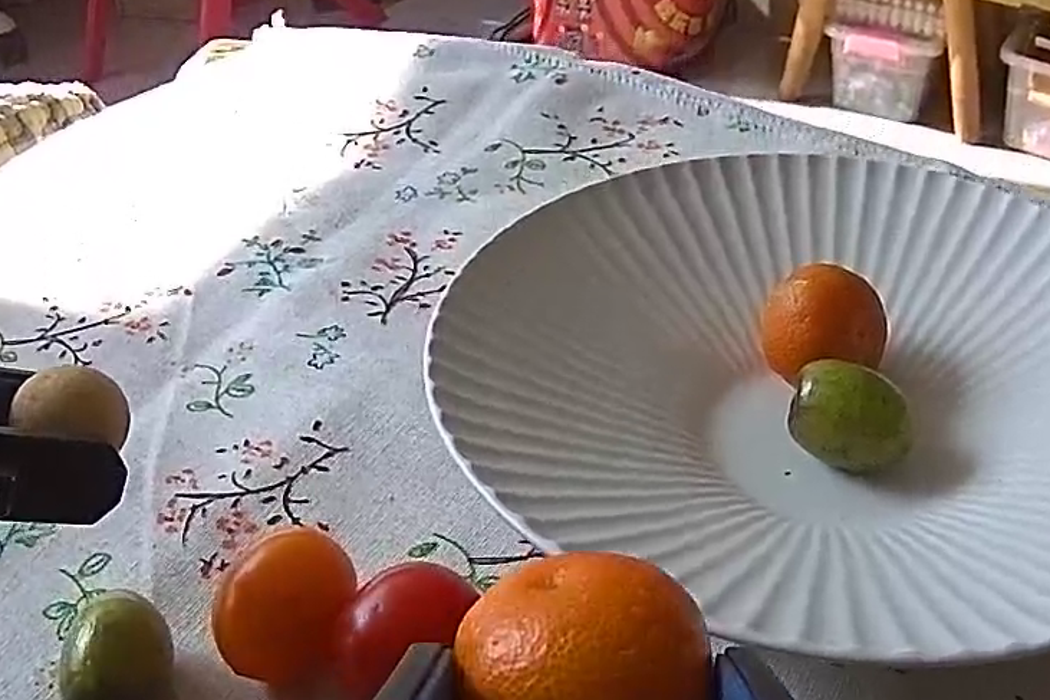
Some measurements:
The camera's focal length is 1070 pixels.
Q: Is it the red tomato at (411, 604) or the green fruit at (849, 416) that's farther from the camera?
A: The green fruit is the more distant one.
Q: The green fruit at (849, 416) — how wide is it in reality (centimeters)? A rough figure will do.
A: Around 3 centimeters across.
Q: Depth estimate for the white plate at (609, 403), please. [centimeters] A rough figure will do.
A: 29 centimeters from the camera.
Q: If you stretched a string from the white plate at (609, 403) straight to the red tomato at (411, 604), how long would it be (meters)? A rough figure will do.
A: It's about 0.09 meters.
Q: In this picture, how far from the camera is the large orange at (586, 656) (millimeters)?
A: Looks like 132 millimeters.
